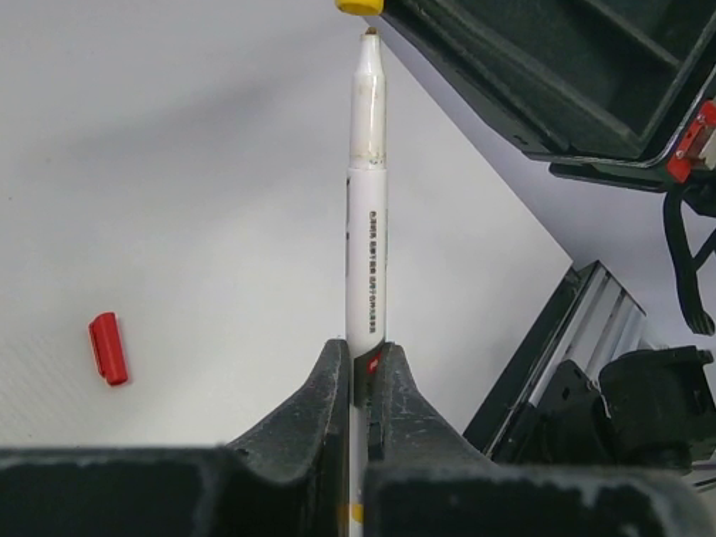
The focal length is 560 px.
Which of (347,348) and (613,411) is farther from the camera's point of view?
(613,411)

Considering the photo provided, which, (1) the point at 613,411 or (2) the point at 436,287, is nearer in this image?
(1) the point at 613,411

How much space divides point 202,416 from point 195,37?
0.331 meters

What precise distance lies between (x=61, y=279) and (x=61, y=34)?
201 millimetres

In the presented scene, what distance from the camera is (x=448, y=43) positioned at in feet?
0.440

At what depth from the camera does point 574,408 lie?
442 millimetres

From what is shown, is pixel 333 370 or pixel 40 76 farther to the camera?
pixel 40 76

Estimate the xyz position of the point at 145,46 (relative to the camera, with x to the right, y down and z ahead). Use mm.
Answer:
(-168, -177, 459)

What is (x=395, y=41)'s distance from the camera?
67.2cm

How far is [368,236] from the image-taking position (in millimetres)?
131

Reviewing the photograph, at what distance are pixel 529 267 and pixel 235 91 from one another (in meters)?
0.345

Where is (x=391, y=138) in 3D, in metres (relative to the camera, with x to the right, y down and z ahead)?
(0.035, -0.133, 0.575)

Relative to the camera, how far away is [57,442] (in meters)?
0.290

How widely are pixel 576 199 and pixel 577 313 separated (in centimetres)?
14.5

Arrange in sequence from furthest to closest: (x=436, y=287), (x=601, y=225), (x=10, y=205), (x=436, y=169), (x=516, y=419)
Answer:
(x=601, y=225)
(x=436, y=169)
(x=436, y=287)
(x=516, y=419)
(x=10, y=205)

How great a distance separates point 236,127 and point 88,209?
14.8cm

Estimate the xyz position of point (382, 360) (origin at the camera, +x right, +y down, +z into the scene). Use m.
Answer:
(0.006, 0.021, 0.128)

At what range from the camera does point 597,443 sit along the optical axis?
404 millimetres

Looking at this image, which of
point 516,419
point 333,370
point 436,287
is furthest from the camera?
point 436,287

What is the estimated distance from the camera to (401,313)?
462mm

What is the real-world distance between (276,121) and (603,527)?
1.620 feet

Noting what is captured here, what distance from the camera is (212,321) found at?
0.370 metres

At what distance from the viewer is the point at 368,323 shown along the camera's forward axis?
13.4 centimetres
